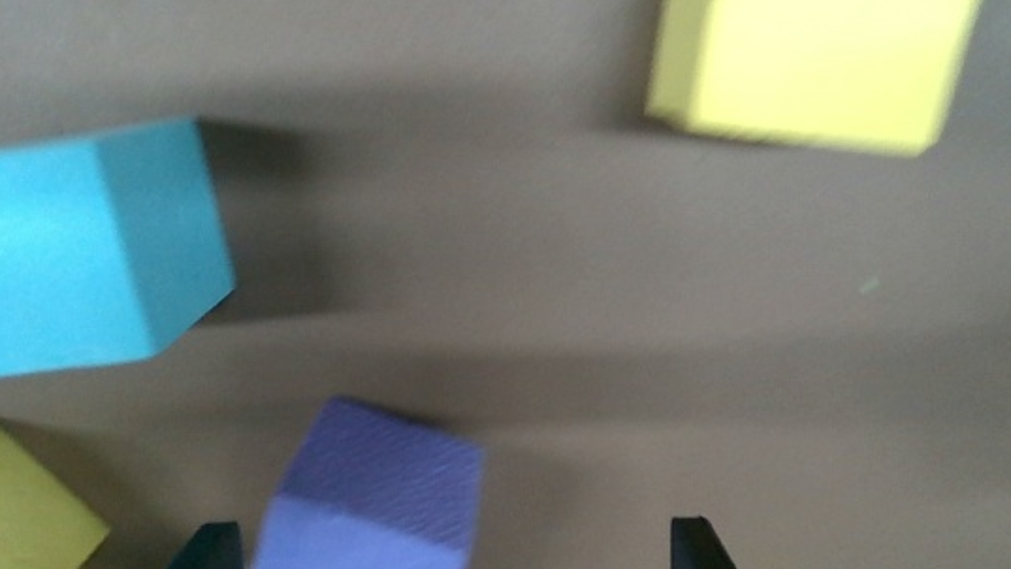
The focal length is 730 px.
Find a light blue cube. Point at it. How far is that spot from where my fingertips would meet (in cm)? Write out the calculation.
Where the fingertips would meet: pixel (459, 528), depth ≈ 16.4 cm
Light blue cube: pixel (74, 251), depth ≈ 18.6 cm
Ahead = object depth − fingertip depth = 18.6 − 16.4 = 2.2 cm
Right of the fingertips ≈ -10.1 cm
Down from the fingertips ≈ -6.3 cm
Total distance = √(ahead² + right² + down²) = √(2.2² + (-10.1)² + (-6.3)²) = 12.1 cm
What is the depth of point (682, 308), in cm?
24.5
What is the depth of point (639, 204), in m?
0.236
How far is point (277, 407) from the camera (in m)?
0.262
